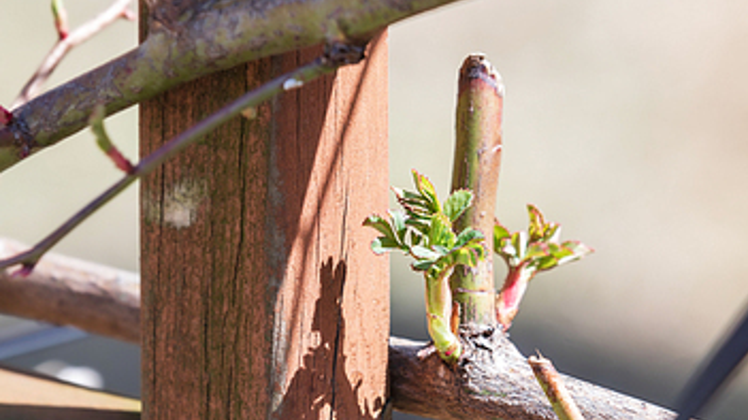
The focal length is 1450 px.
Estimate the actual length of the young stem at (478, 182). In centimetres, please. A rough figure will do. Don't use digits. five centimetres
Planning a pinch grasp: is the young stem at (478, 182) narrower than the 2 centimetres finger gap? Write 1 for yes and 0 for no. 1
